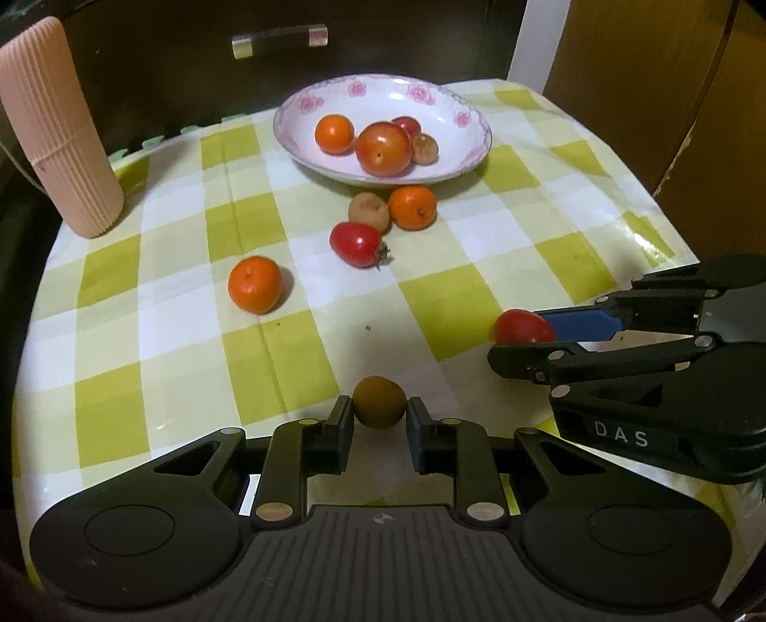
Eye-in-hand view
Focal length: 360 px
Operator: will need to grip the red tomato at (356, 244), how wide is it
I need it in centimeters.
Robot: 3.6 cm
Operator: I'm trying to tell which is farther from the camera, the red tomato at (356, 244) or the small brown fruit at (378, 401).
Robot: the red tomato
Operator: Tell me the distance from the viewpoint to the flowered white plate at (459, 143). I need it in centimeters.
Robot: 28.8 cm
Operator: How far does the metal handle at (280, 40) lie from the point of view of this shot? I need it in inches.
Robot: 9.8 in
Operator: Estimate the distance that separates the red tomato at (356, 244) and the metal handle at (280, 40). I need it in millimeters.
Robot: 235 mm
